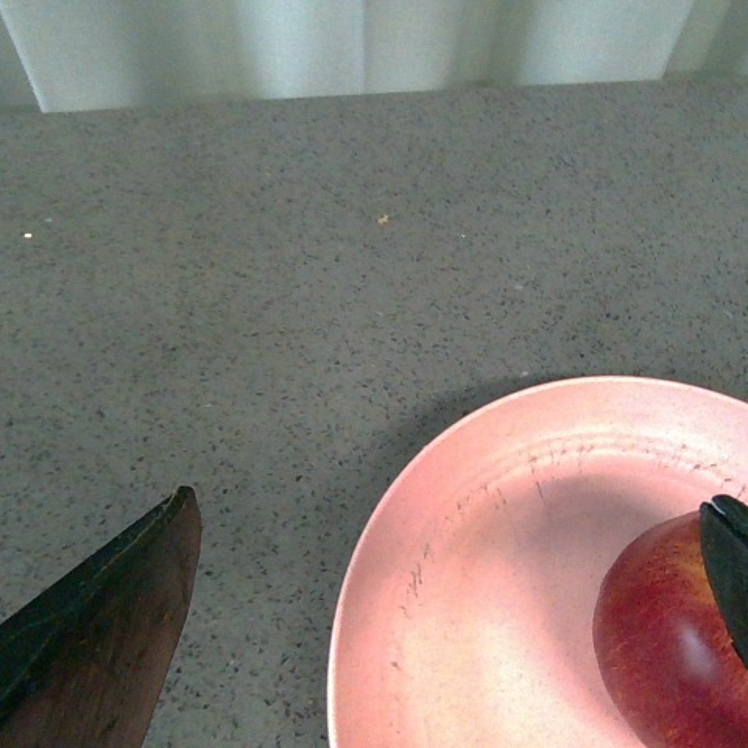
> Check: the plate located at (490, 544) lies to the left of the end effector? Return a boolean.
False
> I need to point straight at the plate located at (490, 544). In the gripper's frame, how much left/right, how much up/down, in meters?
0.031 m right; 0.105 m down
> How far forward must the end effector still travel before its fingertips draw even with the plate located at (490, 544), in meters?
0.099 m
